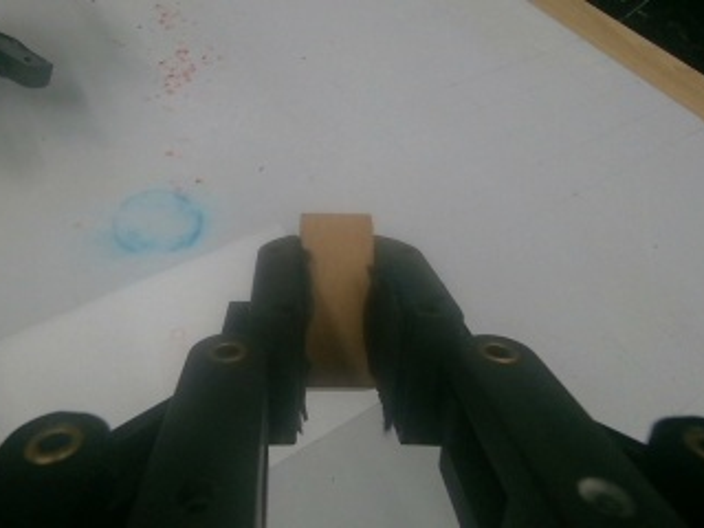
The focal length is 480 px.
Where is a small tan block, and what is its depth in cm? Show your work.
Position in the image: (337, 289)
Edges: (337, 214), (337, 388)
Apparent size = 388 - 214 = 174 px
Real size ~ 4.0 cm
Distance from the camera = focal length * real size / apparent size = 480 * 4.0 / 174 = 11.0 cm
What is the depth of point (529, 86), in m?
0.358
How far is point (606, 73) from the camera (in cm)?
37.7
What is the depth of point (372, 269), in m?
0.101
